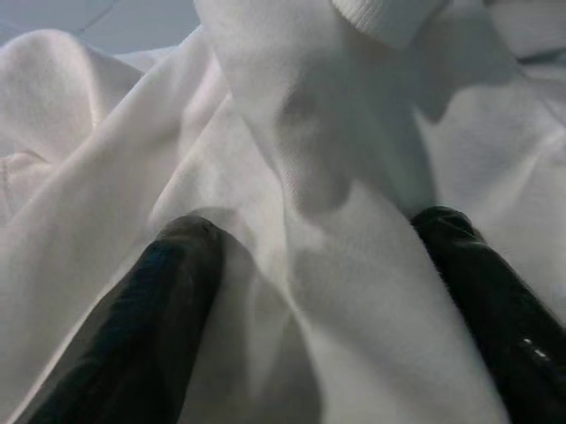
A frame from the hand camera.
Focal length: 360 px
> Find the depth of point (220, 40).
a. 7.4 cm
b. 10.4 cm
a.
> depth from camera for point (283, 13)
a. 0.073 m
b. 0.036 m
a.
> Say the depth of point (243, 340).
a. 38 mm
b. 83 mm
b.
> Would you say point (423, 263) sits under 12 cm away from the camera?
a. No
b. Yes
b.
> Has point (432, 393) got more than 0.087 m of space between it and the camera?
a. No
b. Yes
a.
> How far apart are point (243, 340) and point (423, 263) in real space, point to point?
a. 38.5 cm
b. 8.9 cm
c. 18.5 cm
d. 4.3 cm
d.
